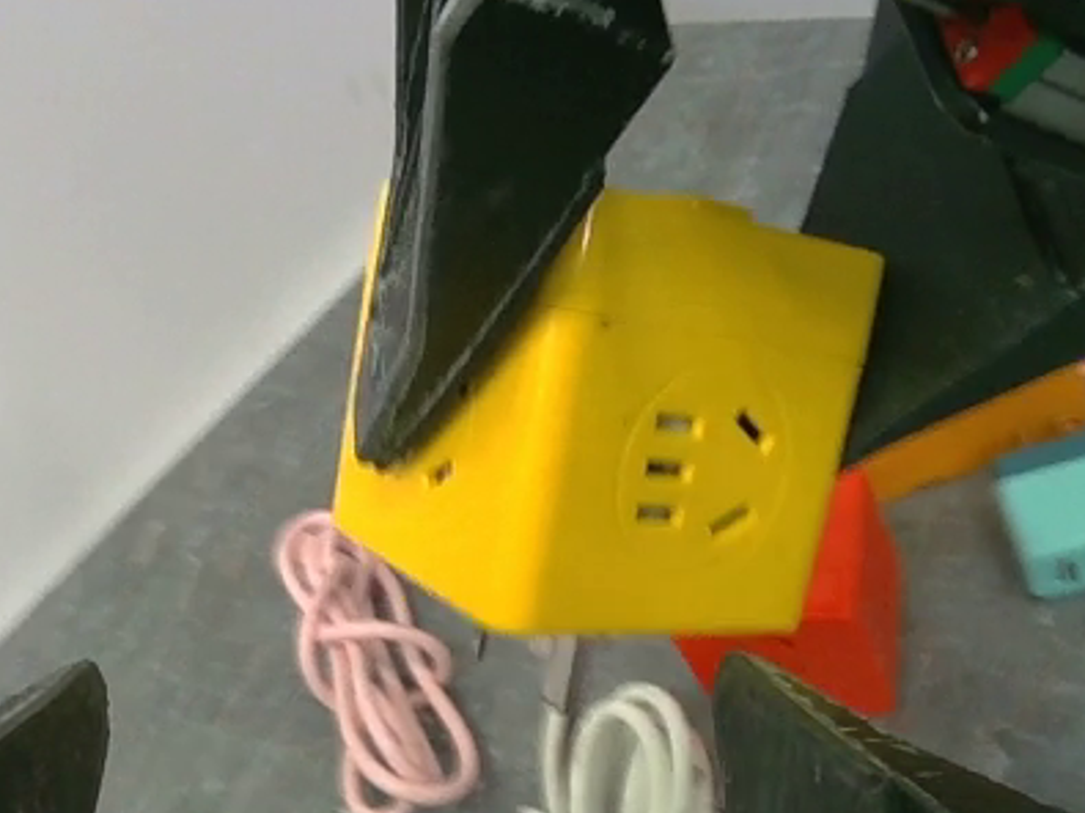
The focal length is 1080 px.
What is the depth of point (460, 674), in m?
0.461
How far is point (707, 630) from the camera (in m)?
0.157
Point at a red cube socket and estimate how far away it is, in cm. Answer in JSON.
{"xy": [841, 649], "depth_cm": 32.6}
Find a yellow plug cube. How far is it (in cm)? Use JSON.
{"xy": [630, 482], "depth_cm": 14.5}
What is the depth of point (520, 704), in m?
0.434
